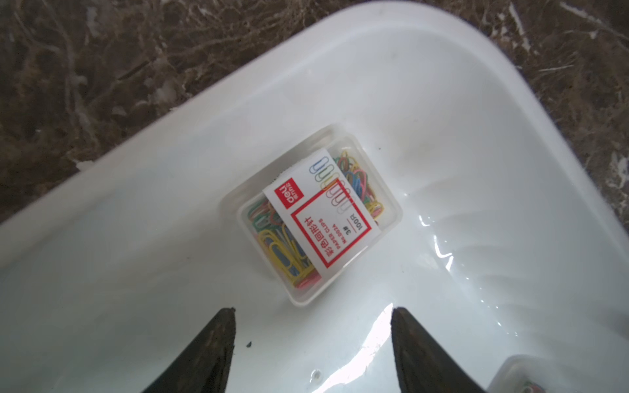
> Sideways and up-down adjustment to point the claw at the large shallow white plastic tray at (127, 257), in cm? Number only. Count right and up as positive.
(-8.7, 1.7)
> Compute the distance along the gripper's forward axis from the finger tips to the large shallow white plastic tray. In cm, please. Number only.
1.9
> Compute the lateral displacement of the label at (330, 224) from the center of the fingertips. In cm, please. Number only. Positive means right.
0.9
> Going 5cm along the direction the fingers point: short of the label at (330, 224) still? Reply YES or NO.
NO
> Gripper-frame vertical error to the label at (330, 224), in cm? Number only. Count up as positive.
3.1
